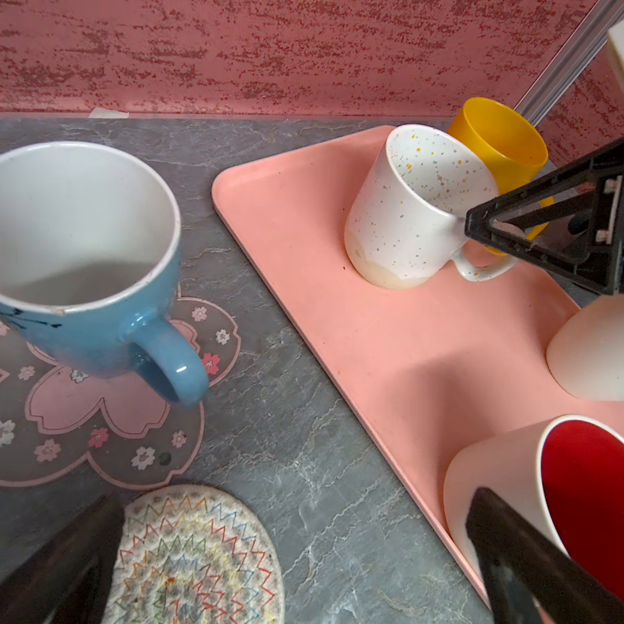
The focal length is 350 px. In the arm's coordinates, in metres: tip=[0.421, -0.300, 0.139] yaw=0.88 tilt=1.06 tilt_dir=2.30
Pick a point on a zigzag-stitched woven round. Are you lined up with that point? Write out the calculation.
Zigzag-stitched woven round: pixel (194, 557)
Where the gripper would land, going straight down: (237, 533)
Error right in the image ~ -0.022 m
Error up in the image ~ -0.010 m
Image right, in the arm's axes = (cos(yaw), sin(yaw)) = (cos(0.88), sin(0.88)) = (0.637, 0.771)
Image up, in the arm's axes = (-sin(yaw), cos(yaw)) = (-0.771, 0.637)
Move = error right * image right + error up * image up = -0.022 * (0.637, 0.771) + (-0.010) * (-0.771, 0.637) = (-0.006, -0.023) m
New position = tip + move = (0.421, -0.300) + (-0.006, -0.023) = (0.415, -0.323) m
Length of the move = sqrt((-0.006)**2 + (-0.023)**2) = 0.024 m
Lined up (within 0.02 m)? 0.024 >= 0.02, so no
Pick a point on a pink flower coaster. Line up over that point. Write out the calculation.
Pink flower coaster: pixel (102, 427)
Where the gripper would land, going straight down: (237, 533)
Error right in the image ~ -0.081 m
Error up in the image ~ 0.049 m
Image right, in the arm's axes = (cos(yaw), sin(yaw)) = (cos(0.88), sin(0.88)) = (0.637, 0.771)
Image up, in the arm's axes = (-sin(yaw), cos(yaw)) = (-0.771, 0.637)
Move = error right * image right + error up * image up = -0.081 * (0.637, 0.771) + 0.049 * (-0.771, 0.637) = (-0.089, -0.031) m
New position = tip + move = (0.421, -0.300) + (-0.089, -0.031) = (0.332, -0.331) m
Length of the move = sqrt((-0.089)**2 + (-0.031)**2) = 0.094 m
Lined up before moving (within 0.02 m)? 0.094 >= 0.02, so no
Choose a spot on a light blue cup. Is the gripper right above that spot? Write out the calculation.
Light blue cup: pixel (64, 259)
Where the gripper would land, going straight down: (237, 533)
Error right in the image ~ -0.106 m
Error up in the image ~ 0.115 m
Image right, in the arm's axes = (cos(yaw), sin(yaw)) = (cos(0.88), sin(0.88)) = (0.637, 0.771)
Image up, in the arm's axes = (-sin(yaw), cos(yaw)) = (-0.771, 0.637)
Move = error right * image right + error up * image up = -0.106 * (0.637, 0.771) + 0.115 * (-0.771, 0.637) = (-0.156, -0.008) m
New position = tip + move = (0.421, -0.300) + (-0.156, -0.008) = (0.265, -0.308) m
Length of the move = sqrt((-0.156)**2 + (-0.008)**2) = 0.156 m
Lined up (within 0.02 m)? 0.156 >= 0.02, so no
